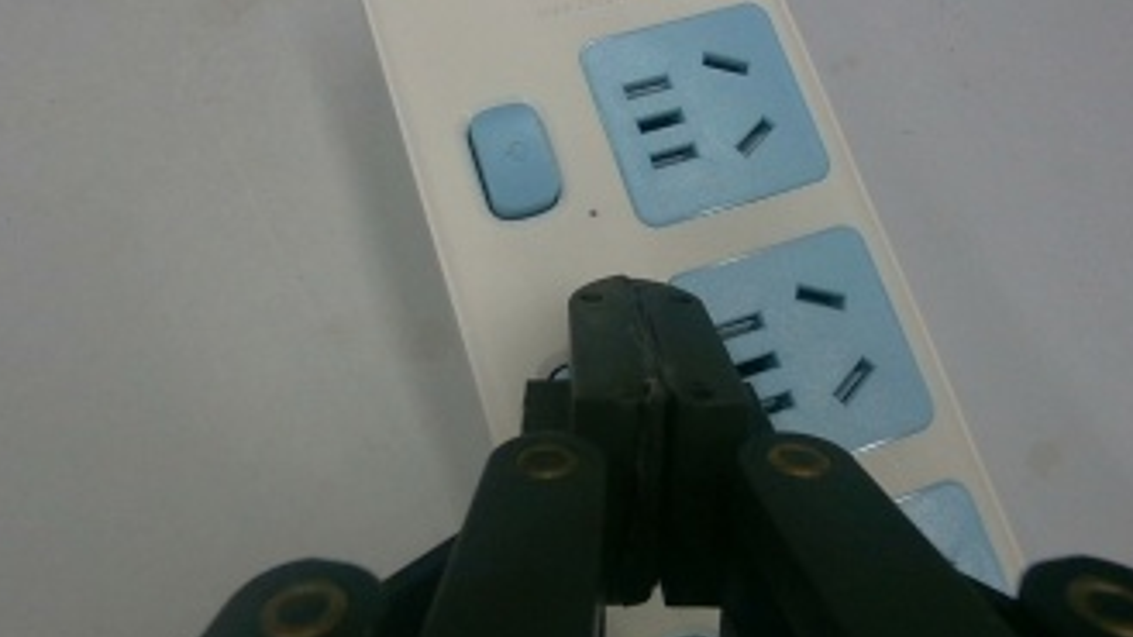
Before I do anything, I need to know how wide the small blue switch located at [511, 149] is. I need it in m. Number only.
0.012
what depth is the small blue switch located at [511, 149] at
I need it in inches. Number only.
4.6
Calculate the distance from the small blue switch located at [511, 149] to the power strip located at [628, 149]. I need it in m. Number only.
0.019
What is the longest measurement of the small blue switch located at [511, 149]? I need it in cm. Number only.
1.8
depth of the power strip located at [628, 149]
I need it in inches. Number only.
4.7
